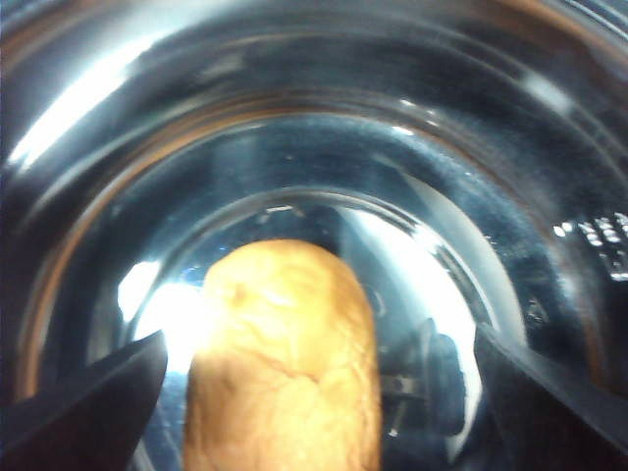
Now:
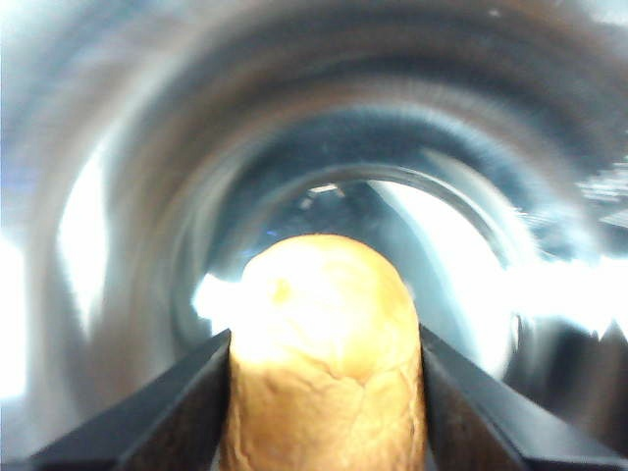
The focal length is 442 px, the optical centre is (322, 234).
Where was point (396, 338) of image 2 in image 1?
moved
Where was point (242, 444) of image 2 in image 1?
moved
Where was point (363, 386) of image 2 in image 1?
moved
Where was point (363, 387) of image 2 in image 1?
moved
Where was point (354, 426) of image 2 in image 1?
moved
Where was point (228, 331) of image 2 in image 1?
moved
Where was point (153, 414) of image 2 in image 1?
on the gripper
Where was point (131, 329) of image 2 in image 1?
out of view
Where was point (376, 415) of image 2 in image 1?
moved
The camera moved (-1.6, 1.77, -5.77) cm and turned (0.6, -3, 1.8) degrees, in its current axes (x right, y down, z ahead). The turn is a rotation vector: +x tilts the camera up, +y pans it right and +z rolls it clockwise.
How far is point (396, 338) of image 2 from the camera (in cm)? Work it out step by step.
Same point in image 1: it moved, so can't triangulate
Estimated depth ≈ 9.5 cm
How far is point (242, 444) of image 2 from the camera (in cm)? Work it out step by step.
Same point in image 1: it moved, so can't triangulate
Estimated depth ≈ 9.2 cm
